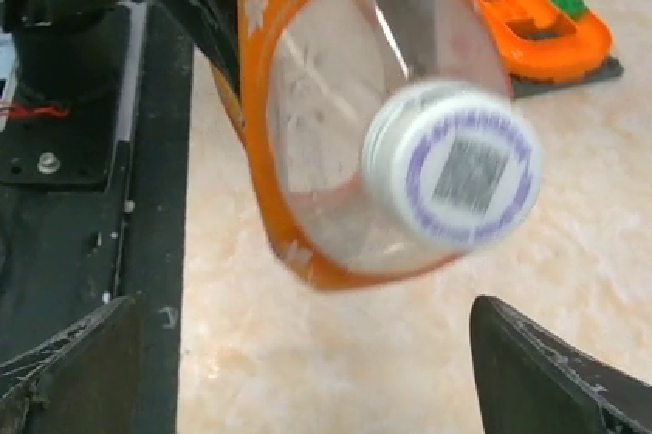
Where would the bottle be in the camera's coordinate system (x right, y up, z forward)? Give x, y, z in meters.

0.012, 0.011, 0.116

